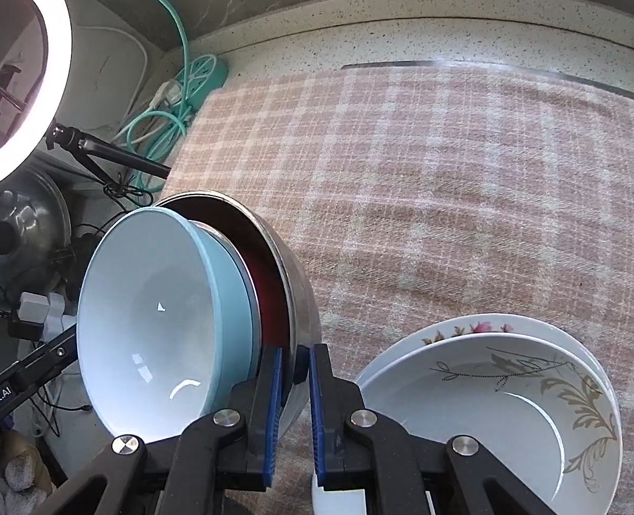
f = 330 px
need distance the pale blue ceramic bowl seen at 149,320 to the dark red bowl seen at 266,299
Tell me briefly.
I'd say 7.1 centimetres.
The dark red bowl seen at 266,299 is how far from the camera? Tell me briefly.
About 12.8 centimetres from the camera.
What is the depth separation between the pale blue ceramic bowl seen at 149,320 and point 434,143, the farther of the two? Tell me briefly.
Estimated 9.4 centimetres.
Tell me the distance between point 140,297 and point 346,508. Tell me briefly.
About 16.9 centimetres, straight-line.
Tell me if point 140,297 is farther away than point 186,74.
no
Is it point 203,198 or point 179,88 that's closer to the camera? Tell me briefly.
Should be point 203,198.
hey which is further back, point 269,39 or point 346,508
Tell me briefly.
Point 269,39, I'd say.
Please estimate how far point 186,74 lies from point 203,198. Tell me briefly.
About 36.6 centimetres, straight-line.
